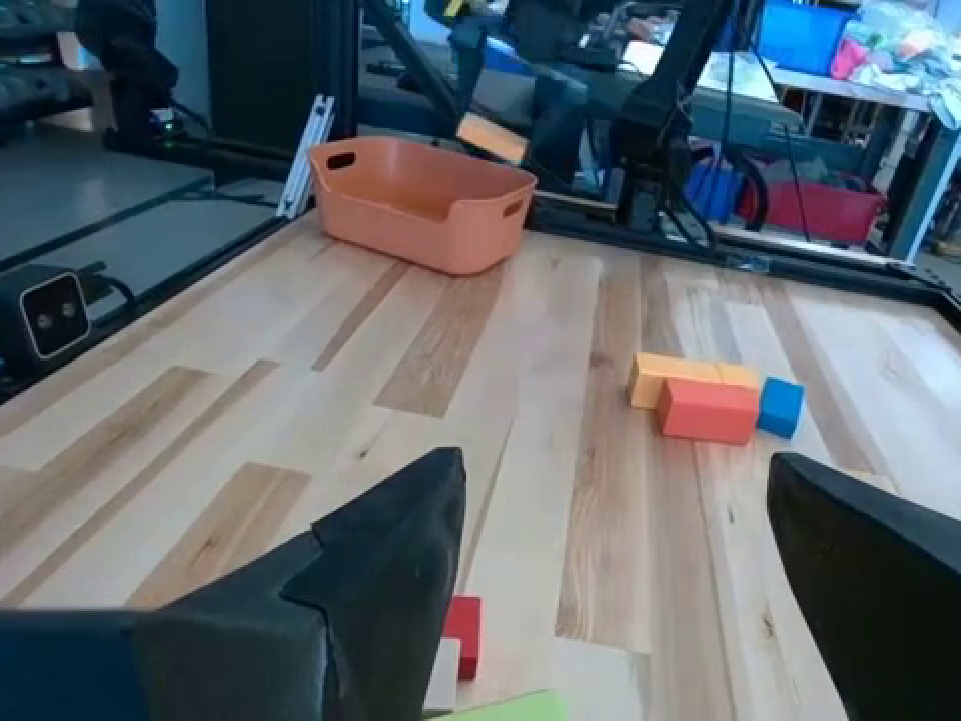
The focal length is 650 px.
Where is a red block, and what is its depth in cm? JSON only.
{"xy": [707, 411], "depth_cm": 43.3}
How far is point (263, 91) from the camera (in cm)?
150.0
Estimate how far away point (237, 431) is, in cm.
36.8
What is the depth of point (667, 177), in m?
0.737
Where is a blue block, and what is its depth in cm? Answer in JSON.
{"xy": [783, 393], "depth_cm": 48.3}
